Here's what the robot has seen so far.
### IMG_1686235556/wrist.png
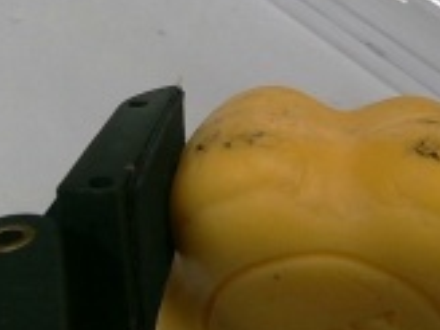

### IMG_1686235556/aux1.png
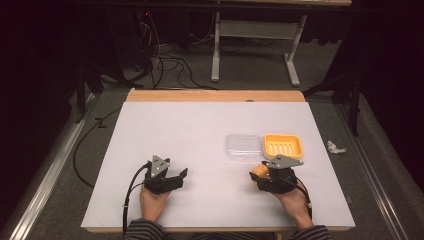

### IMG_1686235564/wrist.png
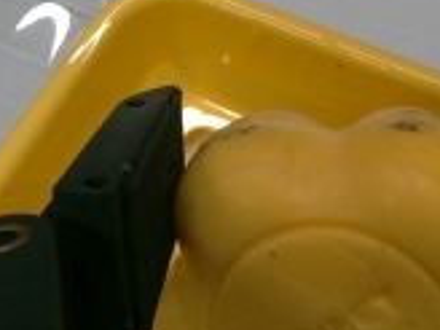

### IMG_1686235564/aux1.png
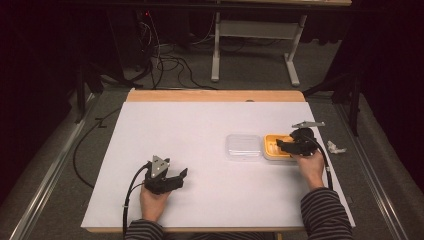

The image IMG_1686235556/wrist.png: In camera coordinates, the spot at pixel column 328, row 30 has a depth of eighteen centimetres.
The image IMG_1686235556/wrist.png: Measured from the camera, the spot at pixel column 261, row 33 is eighteen centimetres away.
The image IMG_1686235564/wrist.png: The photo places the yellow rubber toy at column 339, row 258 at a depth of seven centimetres.
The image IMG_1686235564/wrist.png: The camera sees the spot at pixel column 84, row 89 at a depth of thirteen centimetres.
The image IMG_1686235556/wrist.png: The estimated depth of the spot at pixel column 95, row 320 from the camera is eight centimetres.
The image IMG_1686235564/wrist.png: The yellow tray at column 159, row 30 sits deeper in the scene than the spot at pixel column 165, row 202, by six centimetres.
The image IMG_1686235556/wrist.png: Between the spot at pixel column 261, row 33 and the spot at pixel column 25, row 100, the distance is seven centimetres.
